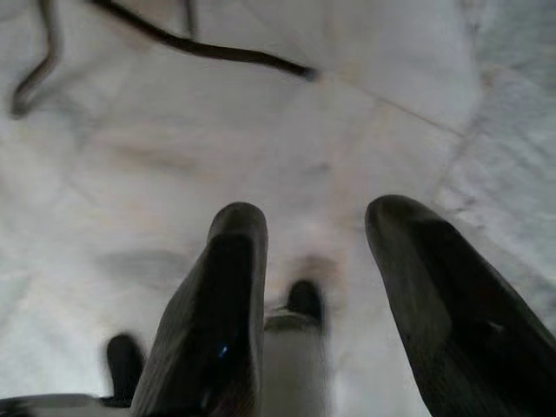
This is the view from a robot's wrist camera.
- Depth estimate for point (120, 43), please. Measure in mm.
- It's about 790 mm away.
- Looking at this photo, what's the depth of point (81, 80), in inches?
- Close to 30.8 in.
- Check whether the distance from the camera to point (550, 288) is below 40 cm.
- No.
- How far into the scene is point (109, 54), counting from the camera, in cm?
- 78.8 cm from the camera.
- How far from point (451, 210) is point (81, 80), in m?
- The distance is about 0.822 m.
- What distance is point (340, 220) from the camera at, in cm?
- I'd say 63.2 cm.
